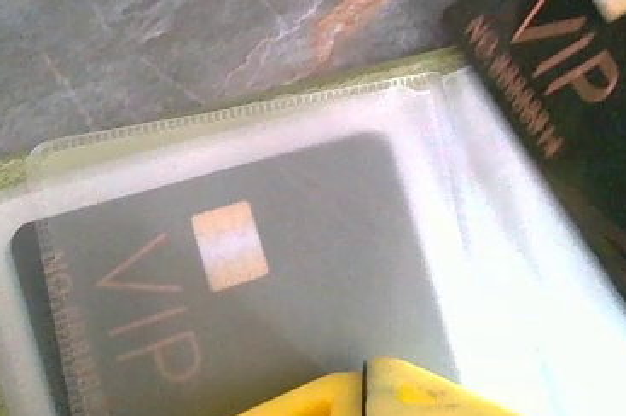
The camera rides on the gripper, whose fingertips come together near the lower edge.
the pocketed credit card located at x=239, y=287 forward distance from tips along the gripper's pointing direction	0.8cm
up/down move to align with the pocketed credit card located at x=239, y=287 (tool frame)	up: 1.3cm
the pocketed credit card located at x=239, y=287 side relative to gripper (left/right)	left
